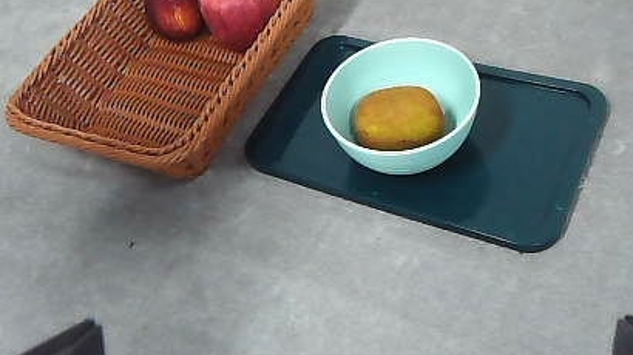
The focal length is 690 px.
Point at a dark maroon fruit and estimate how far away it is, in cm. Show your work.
Position in the image: (175, 3)
Edge pixels: (145, 7), (196, 1)
Size in the image = sqrt((196 - 145)^2 + (7 - 1)^2) = 51 px
Actual size ≈ 5.0 cm
Depth = focal length * actual size / size in the image = 690 * 5.0 / 51 = 67.6 cm
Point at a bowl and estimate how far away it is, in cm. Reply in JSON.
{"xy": [402, 155], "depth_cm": 49.4}
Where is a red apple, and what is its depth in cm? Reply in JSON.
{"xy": [236, 3], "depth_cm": 60.6}
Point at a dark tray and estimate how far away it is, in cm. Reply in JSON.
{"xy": [533, 167], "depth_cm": 52.8}
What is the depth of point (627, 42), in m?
0.593
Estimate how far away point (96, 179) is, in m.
0.600
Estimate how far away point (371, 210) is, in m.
0.535
